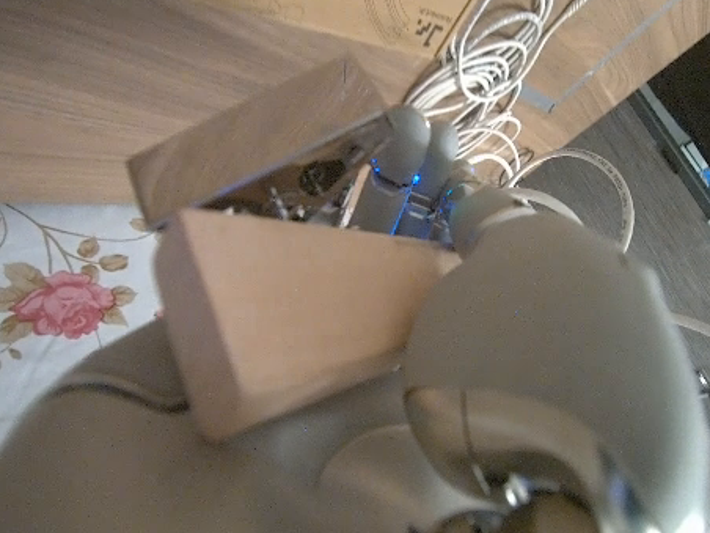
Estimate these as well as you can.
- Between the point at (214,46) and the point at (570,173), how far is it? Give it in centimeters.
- Estimated: 194.5 centimeters.
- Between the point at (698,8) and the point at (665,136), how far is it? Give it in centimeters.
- Estimated: 130.8 centimeters.
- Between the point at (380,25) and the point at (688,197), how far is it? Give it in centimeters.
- Estimated: 186.4 centimeters.
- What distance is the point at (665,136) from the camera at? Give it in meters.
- Looks like 1.435 meters.
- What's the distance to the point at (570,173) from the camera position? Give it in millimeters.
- Maybe 1742 millimeters.
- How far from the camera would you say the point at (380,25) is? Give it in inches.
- Estimated at 9.0 inches.
